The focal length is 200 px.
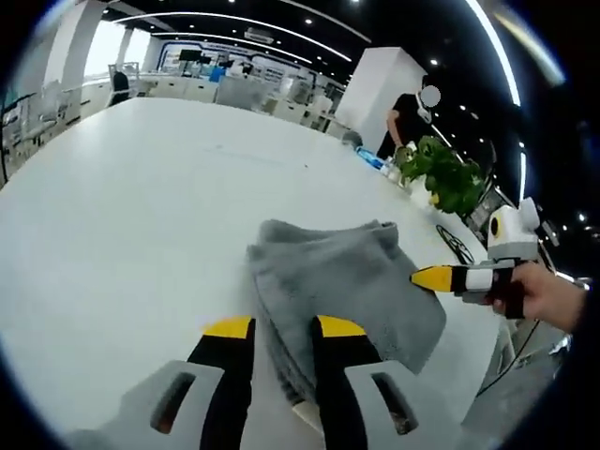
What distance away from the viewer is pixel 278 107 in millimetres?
2226

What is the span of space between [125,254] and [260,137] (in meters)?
0.48

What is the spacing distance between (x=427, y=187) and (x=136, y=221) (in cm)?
75.8

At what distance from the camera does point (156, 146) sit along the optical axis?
0.938 feet

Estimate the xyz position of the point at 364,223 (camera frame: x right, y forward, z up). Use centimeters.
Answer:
(13.0, 34.9, 0.9)

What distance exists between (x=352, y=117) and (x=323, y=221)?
333.8 cm

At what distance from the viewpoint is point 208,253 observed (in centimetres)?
17.6

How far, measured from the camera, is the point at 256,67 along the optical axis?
4.50 m

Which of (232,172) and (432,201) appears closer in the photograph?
(232,172)

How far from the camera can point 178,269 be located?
150mm

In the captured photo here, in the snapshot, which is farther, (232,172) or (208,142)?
(208,142)

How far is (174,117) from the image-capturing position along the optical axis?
0.44 metres

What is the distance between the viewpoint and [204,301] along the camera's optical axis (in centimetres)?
14.0

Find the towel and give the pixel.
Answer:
(337, 291)

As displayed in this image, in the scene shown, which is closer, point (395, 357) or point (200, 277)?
point (395, 357)

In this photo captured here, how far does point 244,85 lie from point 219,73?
103.7 centimetres

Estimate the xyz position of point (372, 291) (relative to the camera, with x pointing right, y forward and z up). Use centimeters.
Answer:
(6.9, 15.7, -5.4)

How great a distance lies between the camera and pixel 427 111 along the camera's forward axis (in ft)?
3.79

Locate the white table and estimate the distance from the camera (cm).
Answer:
(122, 216), 15.7 cm
